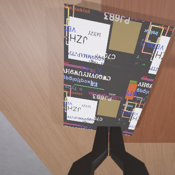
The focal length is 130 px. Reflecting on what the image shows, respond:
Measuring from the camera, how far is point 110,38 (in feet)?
0.62

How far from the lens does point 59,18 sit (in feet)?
0.71

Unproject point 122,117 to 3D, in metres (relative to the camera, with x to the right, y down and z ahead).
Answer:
(0.071, 0.059, 0.253)

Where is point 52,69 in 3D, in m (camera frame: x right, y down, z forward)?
(-0.062, -0.033, 0.260)

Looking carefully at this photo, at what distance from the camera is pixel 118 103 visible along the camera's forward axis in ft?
0.79

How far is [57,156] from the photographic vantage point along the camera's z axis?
15.54 inches

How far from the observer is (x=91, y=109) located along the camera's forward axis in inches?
10.09

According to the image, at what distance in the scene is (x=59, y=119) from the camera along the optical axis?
12.64 inches

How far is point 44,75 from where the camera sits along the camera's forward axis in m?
0.27

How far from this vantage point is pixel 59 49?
0.24 metres

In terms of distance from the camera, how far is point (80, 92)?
0.792 ft
